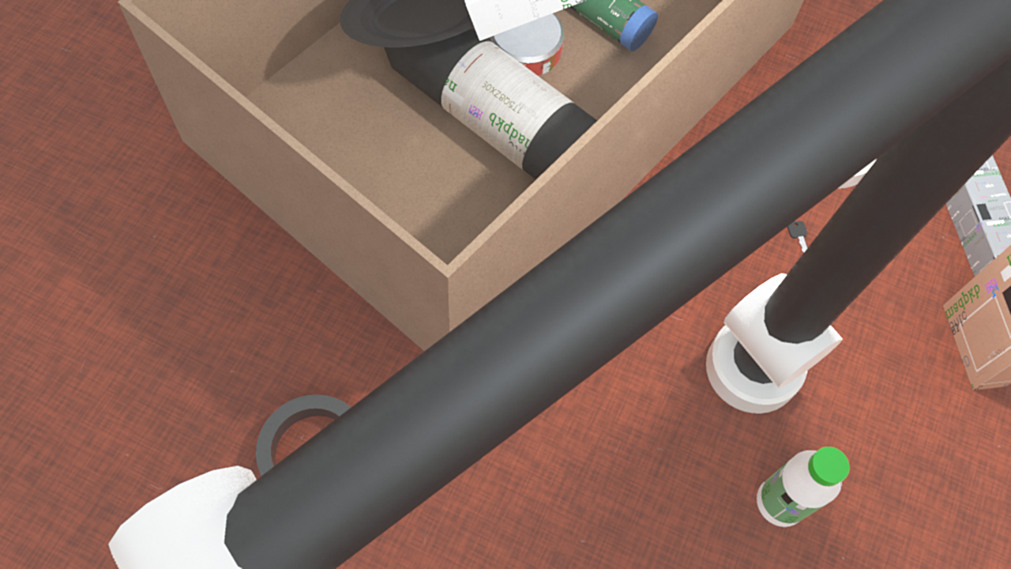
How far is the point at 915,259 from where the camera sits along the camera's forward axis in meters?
1.03

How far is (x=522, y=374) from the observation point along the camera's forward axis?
407 millimetres

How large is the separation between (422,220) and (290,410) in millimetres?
247

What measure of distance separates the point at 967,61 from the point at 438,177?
2.273 feet

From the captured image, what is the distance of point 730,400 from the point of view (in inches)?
36.83

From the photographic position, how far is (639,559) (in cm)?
88.1

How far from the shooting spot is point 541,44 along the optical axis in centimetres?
108.0

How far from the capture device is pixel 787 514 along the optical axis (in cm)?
86.2

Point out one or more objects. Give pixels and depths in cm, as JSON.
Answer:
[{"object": "bottle", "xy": [494, 98], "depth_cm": 99.0}]

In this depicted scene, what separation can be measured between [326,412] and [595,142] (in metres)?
0.36

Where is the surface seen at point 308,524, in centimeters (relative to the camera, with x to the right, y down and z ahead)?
(-8.4, 10.2, 41.1)

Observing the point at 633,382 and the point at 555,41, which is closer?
the point at 633,382

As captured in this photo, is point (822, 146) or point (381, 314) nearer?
point (822, 146)

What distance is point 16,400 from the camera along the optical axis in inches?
36.23

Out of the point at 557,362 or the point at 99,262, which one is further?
the point at 99,262

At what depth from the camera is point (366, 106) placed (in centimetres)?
107.7

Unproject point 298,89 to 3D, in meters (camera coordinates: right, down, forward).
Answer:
(-0.234, -0.219, 1.083)

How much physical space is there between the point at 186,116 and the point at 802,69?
28.07 inches
